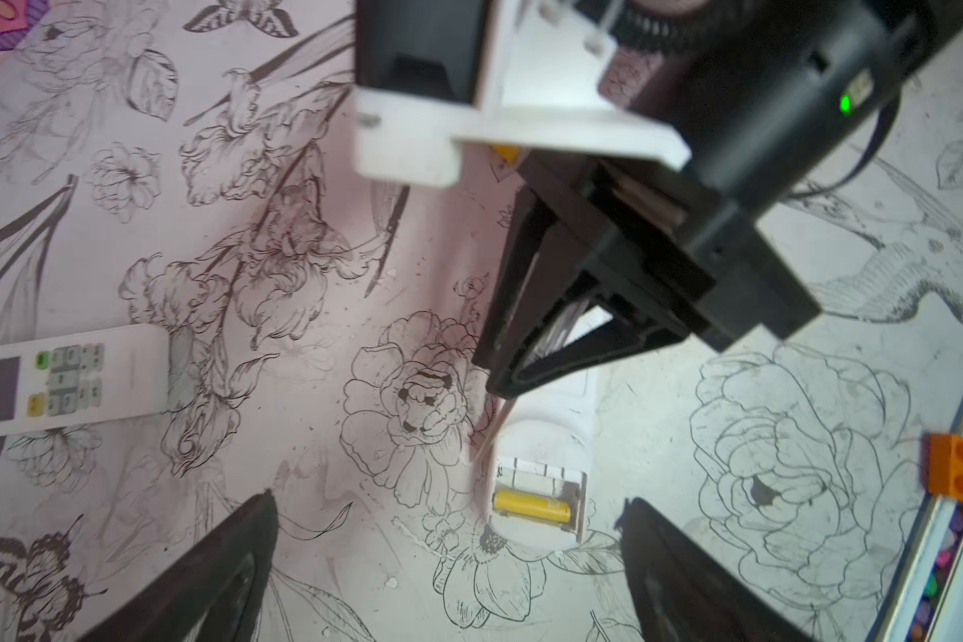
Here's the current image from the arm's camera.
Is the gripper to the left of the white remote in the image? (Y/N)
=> N
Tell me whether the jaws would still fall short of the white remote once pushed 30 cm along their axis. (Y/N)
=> N
